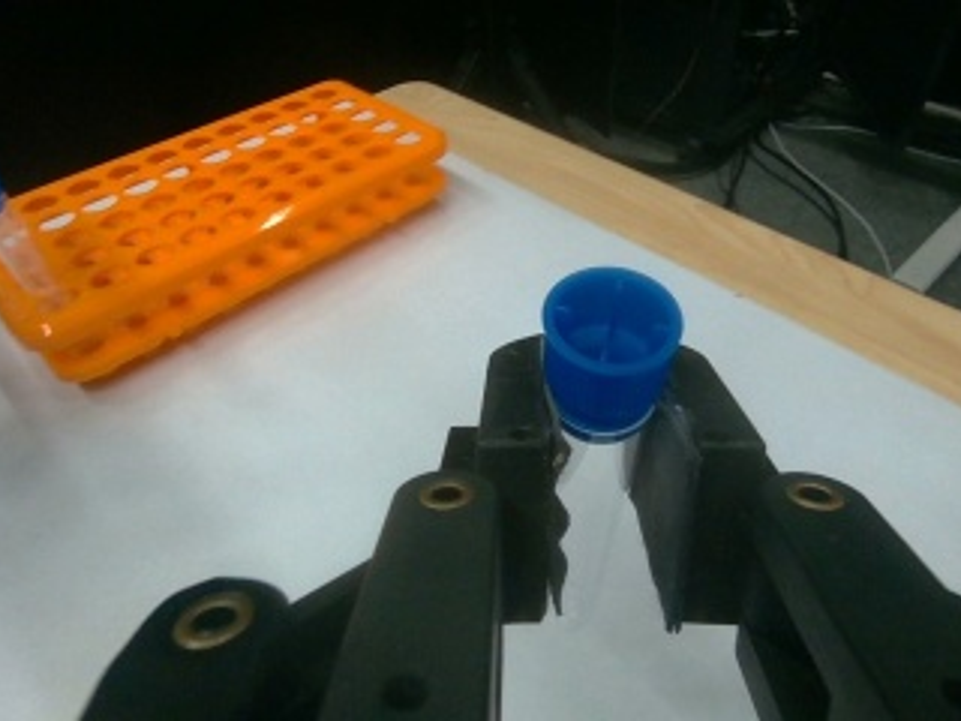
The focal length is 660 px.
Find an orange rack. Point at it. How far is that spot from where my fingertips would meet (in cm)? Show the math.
Where the fingertips would meet: at (578, 398), depth: about 11.2 cm
Orange rack: at (214, 211), depth: about 33.8 cm
Ahead = object depth - fingertip depth = 33.8 - 11.2 = 22.6 cm
Right of the fingertips: about -17.1 cm
Down from the fingertips: about -8.3 cm
Total distance = sqrt(ahead^2 + right^2 + down^2) = sqrt(22.6^2 + (-17.1)^2 + (-8.3)^2) = 29.5 cm
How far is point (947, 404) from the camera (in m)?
0.30
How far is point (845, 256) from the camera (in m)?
1.41
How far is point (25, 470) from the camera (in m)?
0.28
